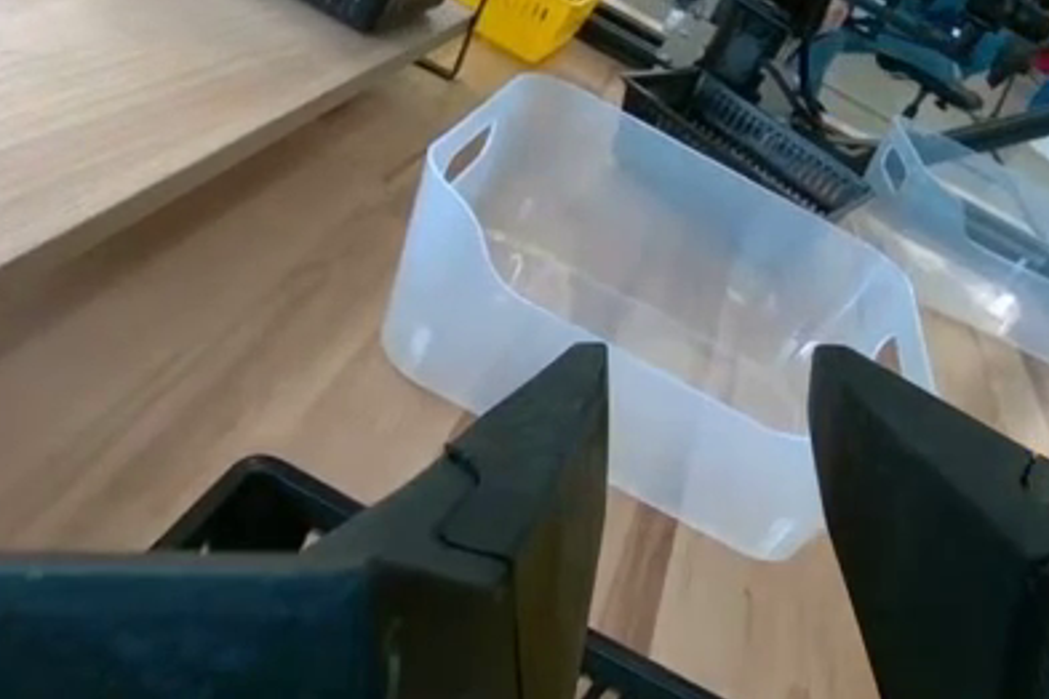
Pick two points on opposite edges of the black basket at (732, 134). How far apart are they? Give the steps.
Actual size ≈ 18.2 cm
Opposite edges: (633, 75), (863, 200)
Apparent size = sqrt((863 - 633)^2 + (200 - 75)^2) = 262 px
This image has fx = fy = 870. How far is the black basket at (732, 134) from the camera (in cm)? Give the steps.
Distance = focal length * actual size / apparent size = 870 * 18.2 / 262 = 60.4 cm
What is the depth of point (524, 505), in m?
0.065
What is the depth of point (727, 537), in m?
0.318
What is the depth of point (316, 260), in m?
0.344
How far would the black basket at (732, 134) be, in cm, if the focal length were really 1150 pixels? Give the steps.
Distance = focal length * actual size / apparent size = 1150 * 18.2 / 262 = 79.9 cm
